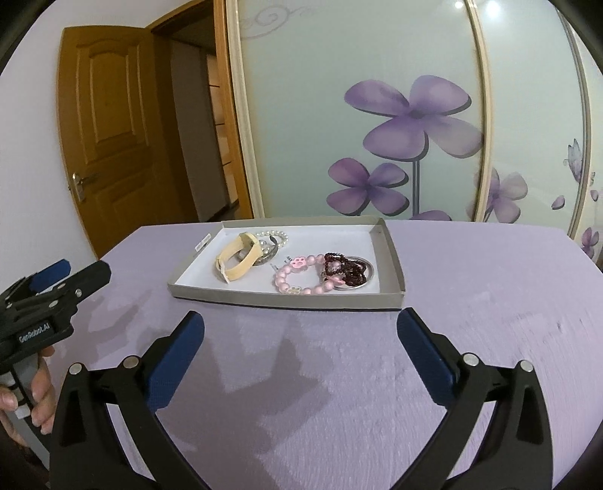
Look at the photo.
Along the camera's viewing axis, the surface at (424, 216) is 29 inches out.
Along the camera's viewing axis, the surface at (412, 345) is 3 inches out.
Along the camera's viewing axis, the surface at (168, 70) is 49 inches out.
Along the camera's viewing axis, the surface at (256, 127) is 27 inches out.
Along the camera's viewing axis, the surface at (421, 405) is 5 inches out.
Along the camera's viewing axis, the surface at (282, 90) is 24 inches out.
